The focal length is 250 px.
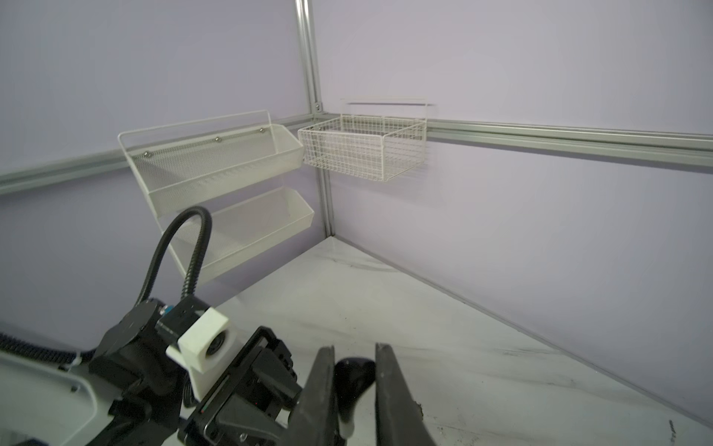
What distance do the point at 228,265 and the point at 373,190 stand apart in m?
0.427

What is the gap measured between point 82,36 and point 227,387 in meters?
0.587

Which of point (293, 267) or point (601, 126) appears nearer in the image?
point (601, 126)

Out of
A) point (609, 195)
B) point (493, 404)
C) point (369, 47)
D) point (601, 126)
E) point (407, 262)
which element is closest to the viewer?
point (601, 126)

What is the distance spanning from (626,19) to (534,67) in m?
0.099

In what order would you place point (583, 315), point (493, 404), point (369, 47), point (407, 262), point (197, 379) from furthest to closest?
point (407, 262)
point (369, 47)
point (583, 315)
point (493, 404)
point (197, 379)

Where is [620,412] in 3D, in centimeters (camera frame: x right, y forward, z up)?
(44.0, 40.8, -29.6)

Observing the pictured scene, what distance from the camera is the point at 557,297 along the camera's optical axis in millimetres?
493

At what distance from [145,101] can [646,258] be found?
3.015 feet

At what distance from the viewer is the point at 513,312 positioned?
0.571 m

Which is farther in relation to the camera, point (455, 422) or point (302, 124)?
point (302, 124)

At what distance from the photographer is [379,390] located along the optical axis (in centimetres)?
6.7

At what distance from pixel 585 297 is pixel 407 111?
1.591 ft

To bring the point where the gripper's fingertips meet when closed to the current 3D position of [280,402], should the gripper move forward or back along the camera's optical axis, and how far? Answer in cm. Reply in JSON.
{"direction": "forward", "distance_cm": 11.9}

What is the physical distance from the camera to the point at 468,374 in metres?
0.477

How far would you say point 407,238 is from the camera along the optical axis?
0.718 meters

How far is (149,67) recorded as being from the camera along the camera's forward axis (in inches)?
19.35

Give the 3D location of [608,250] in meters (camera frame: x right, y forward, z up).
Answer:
(0.424, 0.412, -0.050)

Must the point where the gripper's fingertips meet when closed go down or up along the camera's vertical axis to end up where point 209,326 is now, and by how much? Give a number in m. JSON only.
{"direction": "down", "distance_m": 0.025}

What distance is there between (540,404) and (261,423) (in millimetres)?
480

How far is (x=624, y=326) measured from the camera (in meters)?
0.434

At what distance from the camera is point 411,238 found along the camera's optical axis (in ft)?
2.320

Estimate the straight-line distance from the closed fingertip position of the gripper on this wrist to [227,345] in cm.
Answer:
16.3

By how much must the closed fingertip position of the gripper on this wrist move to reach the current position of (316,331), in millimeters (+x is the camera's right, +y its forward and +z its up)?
(-84, 492, -198)

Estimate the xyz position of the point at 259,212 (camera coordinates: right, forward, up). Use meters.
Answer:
(-0.266, 0.715, 0.017)

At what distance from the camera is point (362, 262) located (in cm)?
79.4
